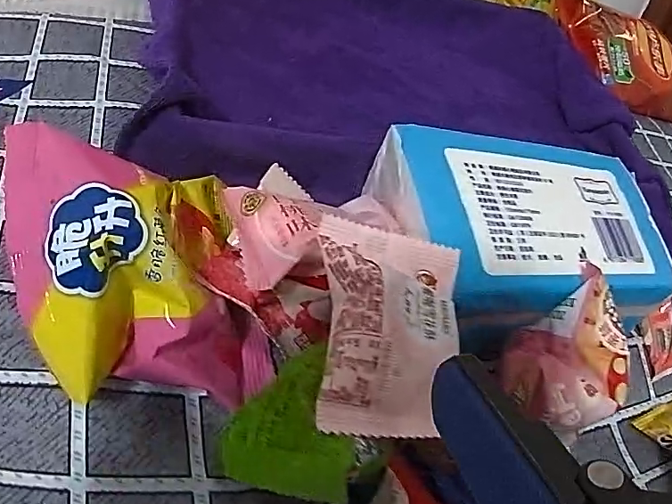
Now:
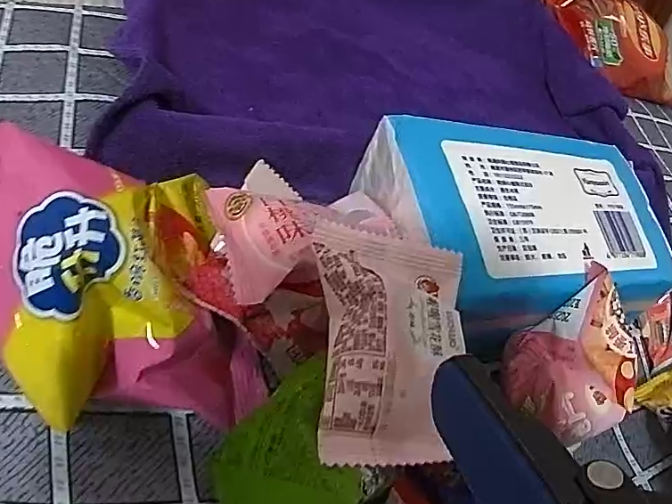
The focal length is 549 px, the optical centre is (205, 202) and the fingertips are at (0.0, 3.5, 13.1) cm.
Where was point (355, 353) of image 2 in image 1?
[353, 333]
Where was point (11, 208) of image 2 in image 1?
[44, 197]
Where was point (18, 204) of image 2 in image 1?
[50, 193]
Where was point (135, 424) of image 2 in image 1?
[151, 402]
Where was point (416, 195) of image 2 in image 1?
[419, 197]
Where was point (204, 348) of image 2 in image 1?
[217, 332]
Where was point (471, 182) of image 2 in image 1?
[471, 187]
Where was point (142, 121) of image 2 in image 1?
[166, 126]
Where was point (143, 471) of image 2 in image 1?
[156, 446]
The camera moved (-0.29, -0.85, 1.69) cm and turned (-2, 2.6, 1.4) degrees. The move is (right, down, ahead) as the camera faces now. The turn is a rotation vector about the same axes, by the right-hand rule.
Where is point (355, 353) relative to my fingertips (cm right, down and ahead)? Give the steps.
Match in image 1: (353, 333)
Lens distortion: small
Corrected for the turn = (353, 333) rotated by (2, -2.6, -1.4) degrees = (328, 308)
Disparity in y = 308 - 353 = -45 px
Pixels from centre = 308 - 202 = 106 px
Depth = (focal length · move down - pixels from centre · move ahead) / disparity = (549 · (-0.85) - 106 · 1.69) / (-45) = (-466.65 - 179.14) / (-45) = -645.79 / (-45) = 14.4 cm
Right of the camera ≈ 4.2 cm
Down from the camera ≈ 4.2 cm
Offset = (right, down, depth) - fingertips = (4.2, 4.2, 14.4) - (0.0, 3.5, 13.1) = (4.2, 0.7, 1.3) cm
Would closing now pinch that exact spot? maybe
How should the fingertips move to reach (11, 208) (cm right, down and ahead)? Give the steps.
Match in image 1: (44, 197)
Lens distortion: small
Corrected for the turn = (44, 197) rotated by (2, -2.6, -1.4) degrees = (16, 182)
Disparity in y = 182 - 208 = -26 px
Pixels from centre = 182 - 202 = -20 px
Depth = (focal length · move down - pixels from centre · move ahead) / disparity = (549 · (-0.85) - (-20) · 1.69) / (-26) = (-466.65 - (-33.8)) / (-26) = -432.85 / (-26) = 16.6 cm
Right of the camera ≈ -6.2 cm
Down from the camera ≈ 0.2 cm
Offset = (right, down, depth) - fingertips = (-6.2, 0.2, 16.6) - (0.0, 3.5, 13.1) = (-6.2, -3.3, 3.5) cm
Would closing now pinch that exact spot? no
